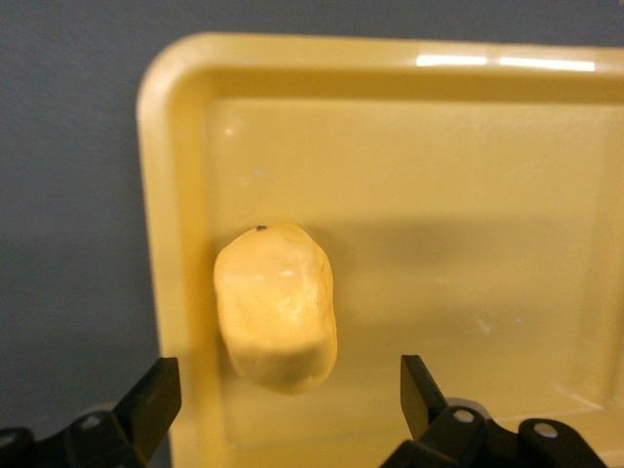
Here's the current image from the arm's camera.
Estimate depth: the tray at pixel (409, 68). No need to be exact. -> 19 cm or so.
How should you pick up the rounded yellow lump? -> Grip its sides gently but firmly.
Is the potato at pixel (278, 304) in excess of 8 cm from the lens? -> Yes
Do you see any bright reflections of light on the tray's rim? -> Yes, there are bright white reflections along the rim at the top right.
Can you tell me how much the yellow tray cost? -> No, I can't tell its price from a photo.
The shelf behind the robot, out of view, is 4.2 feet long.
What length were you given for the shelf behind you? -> 4.2 feet
